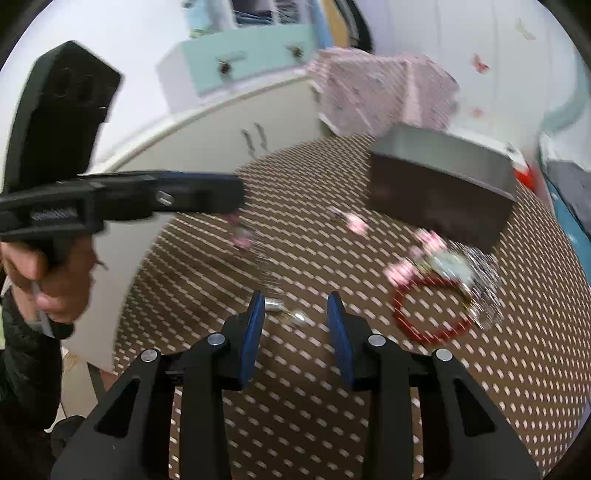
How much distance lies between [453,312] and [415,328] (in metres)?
0.035

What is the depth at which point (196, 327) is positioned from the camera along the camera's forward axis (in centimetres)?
16.5

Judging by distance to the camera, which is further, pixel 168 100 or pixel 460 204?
pixel 168 100

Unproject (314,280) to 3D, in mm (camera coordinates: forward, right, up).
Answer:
(179, 16, -31)

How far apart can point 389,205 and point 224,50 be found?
0.898 metres

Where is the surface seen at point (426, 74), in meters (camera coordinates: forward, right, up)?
(0.716, 0.617, 0.782)

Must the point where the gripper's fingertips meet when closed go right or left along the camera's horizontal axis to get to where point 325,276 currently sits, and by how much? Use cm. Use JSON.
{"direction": "right", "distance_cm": 2.3}

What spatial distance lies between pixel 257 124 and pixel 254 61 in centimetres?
31.5

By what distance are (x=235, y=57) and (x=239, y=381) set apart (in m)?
1.012

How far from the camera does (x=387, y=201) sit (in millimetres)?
203

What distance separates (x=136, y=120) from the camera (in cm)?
80.9

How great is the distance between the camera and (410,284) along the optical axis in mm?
156

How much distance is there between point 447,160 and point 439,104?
3.685 ft

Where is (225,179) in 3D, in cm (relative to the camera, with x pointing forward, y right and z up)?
(10.3, -3.3, 2.9)

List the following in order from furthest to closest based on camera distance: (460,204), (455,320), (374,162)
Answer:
1. (374,162)
2. (460,204)
3. (455,320)

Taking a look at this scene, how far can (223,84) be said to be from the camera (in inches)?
27.93

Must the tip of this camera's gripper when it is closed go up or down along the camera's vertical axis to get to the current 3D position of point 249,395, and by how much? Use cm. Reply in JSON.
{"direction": "down", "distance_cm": 6.5}

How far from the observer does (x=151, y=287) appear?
20.5cm

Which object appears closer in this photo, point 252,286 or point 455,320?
point 455,320

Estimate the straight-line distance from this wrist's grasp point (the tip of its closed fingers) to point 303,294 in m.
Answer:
0.043

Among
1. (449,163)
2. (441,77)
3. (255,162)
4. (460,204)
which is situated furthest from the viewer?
(441,77)

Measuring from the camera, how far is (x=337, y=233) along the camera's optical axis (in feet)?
0.688

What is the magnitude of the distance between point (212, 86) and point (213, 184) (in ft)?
2.816

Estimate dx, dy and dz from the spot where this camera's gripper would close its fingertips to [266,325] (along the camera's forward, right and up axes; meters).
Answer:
(0.030, -0.022, -0.026)

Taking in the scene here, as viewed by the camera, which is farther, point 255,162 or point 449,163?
point 255,162

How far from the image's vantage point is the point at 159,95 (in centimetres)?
82.0

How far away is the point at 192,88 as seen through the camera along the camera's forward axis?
651 millimetres
